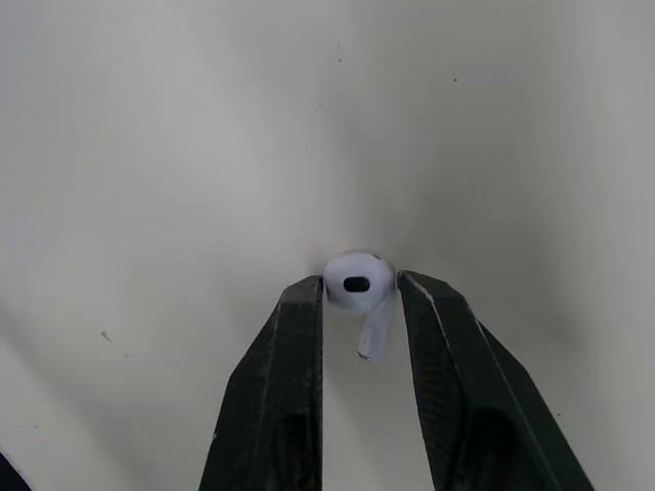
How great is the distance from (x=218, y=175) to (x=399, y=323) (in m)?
0.060

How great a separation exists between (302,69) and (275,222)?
0.037m

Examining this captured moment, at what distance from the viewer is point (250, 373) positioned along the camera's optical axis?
6.6 centimetres

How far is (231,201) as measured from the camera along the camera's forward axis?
0.102 meters

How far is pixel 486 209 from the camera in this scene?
0.325 feet

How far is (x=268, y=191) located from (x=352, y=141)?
24 mm

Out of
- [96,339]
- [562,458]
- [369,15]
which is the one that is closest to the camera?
[562,458]

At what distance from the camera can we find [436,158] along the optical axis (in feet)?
0.315

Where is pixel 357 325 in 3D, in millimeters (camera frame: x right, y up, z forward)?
(8, -21, 107)

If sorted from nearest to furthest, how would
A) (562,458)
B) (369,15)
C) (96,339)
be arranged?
(562,458) < (369,15) < (96,339)

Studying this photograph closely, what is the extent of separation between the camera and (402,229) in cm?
10.2

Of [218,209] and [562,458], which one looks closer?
[562,458]

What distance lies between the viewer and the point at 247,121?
0.095 meters

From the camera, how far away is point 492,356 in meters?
0.065

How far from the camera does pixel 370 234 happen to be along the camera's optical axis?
0.103 m

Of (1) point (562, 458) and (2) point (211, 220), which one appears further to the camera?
(2) point (211, 220)

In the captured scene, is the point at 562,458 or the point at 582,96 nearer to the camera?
the point at 562,458

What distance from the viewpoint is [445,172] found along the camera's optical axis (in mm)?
97

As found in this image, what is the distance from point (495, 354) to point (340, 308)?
1.71 inches

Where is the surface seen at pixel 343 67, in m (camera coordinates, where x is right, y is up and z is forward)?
(0.003, 0.040, 0.089)

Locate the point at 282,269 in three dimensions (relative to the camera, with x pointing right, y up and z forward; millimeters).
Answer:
(-12, -6, 107)

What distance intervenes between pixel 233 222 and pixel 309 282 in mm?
29
